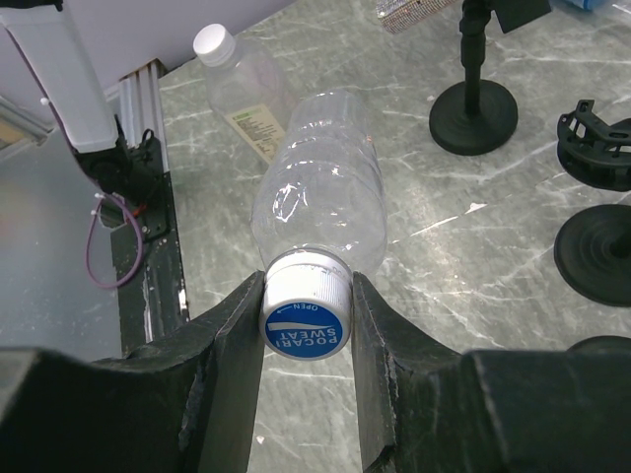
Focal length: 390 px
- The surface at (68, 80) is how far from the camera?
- 43.7 cm.
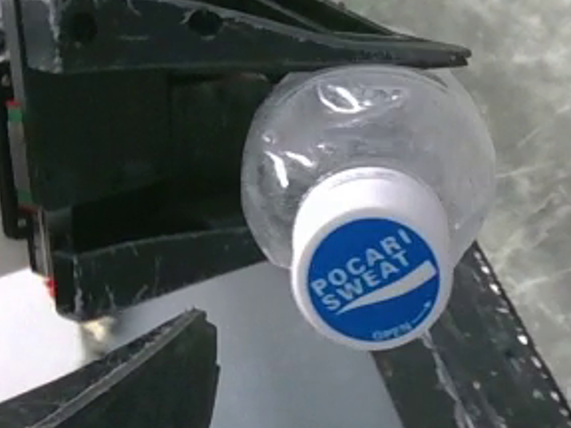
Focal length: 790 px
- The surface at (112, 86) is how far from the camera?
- 23.7 cm.
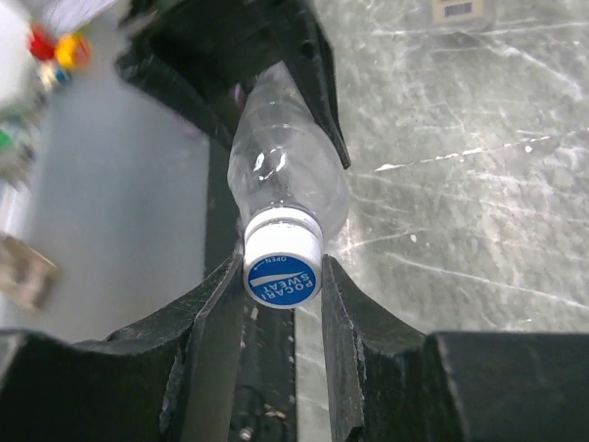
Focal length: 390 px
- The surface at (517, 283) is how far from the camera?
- 34.7 cm.
